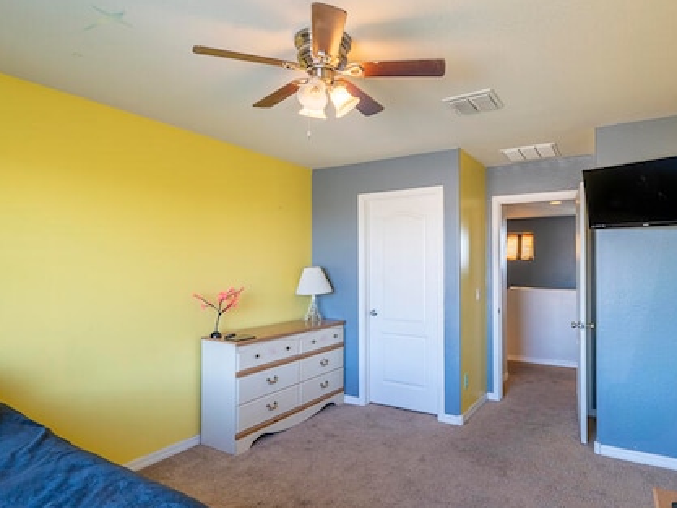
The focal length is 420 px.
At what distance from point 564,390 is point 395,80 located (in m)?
3.99

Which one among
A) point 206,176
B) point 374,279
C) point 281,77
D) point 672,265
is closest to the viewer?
point 281,77

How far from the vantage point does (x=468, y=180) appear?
3.90 metres

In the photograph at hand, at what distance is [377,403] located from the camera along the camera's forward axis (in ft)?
13.6

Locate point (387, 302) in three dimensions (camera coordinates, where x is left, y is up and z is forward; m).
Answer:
(-0.50, -0.49, 4.10)

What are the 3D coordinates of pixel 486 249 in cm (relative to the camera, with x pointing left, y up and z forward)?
(-161, 5, 440)

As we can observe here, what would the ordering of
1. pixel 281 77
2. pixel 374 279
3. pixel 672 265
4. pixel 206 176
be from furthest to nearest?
pixel 374 279 → pixel 206 176 → pixel 672 265 → pixel 281 77

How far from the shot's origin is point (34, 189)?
2.52 metres

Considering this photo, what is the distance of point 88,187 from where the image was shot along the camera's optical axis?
2758 millimetres

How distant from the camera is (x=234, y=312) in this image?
366 cm

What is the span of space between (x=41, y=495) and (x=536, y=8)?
255cm

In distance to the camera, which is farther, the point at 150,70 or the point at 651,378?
the point at 651,378

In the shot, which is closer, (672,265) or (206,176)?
(672,265)

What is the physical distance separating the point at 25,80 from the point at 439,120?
2566mm

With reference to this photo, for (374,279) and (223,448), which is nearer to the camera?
(223,448)

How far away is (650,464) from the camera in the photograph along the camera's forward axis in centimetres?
281

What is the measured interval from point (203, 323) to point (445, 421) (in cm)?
228

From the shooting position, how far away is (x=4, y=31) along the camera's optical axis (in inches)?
77.9

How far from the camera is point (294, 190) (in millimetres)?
4372

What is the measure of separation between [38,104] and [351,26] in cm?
195

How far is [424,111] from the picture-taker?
281 centimetres

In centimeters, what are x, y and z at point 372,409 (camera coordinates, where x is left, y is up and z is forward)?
(-35, -153, 402)

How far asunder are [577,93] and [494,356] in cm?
281
